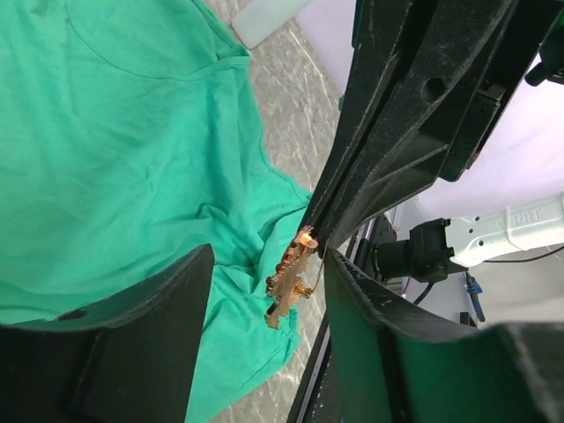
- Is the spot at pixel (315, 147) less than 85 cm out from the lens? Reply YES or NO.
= YES
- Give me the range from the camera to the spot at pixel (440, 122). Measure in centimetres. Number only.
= 15.2
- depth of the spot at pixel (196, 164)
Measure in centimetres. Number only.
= 37.9
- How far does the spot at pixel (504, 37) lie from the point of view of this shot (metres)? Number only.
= 0.134
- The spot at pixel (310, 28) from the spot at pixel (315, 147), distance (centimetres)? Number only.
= 24.2
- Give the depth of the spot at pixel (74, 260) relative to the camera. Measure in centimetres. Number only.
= 26.6
